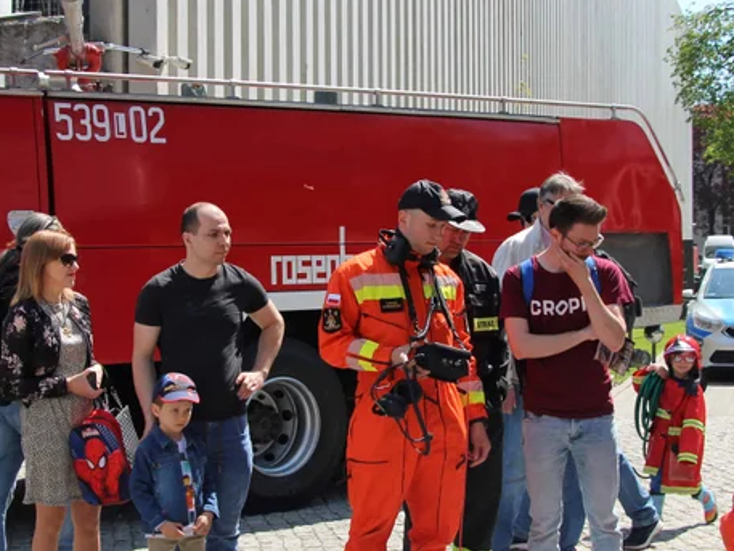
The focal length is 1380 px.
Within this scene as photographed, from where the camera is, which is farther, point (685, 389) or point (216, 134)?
point (216, 134)

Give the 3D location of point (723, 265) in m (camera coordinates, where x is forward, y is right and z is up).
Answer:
(19.43, 4.94, 0.13)

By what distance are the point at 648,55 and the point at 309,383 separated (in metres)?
47.4

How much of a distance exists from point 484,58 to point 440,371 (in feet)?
72.5

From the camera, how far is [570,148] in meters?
11.1

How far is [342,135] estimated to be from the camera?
31.7 ft

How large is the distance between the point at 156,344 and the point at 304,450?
3403mm

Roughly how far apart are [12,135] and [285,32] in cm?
953

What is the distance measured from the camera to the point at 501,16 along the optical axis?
2848cm

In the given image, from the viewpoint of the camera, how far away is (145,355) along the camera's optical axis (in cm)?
589

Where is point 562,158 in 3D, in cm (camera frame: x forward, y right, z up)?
(1106, 155, 93)

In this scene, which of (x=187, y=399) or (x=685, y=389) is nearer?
(x=187, y=399)

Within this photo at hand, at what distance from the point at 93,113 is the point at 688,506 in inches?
180

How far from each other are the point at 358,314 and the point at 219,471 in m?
0.97

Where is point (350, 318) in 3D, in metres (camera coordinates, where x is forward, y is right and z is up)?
(5.71, -0.07, -0.18)

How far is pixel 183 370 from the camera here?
231 inches

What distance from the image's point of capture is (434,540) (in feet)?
18.6

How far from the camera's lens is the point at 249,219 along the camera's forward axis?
9.14 meters

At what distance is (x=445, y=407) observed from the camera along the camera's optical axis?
5641 millimetres

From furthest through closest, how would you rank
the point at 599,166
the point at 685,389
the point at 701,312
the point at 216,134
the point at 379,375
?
the point at 701,312 > the point at 599,166 > the point at 216,134 > the point at 685,389 > the point at 379,375

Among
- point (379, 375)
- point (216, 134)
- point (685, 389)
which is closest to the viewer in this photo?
point (379, 375)

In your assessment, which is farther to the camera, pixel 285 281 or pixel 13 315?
pixel 285 281

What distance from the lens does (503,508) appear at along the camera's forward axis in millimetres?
7048
